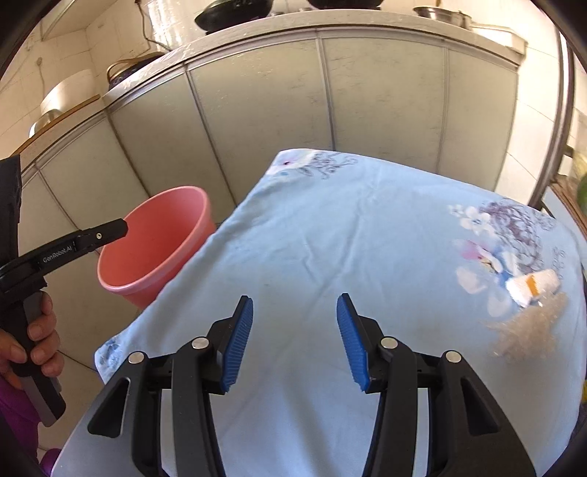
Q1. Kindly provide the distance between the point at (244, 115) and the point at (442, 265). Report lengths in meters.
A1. Roughly 0.660 meters

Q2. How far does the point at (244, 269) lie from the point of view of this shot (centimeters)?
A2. Roughly 22.9 centimeters

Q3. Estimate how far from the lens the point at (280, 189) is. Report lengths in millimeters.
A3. Roughly 302 millimeters

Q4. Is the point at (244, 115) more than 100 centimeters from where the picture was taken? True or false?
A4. False

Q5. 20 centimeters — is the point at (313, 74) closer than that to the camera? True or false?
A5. False

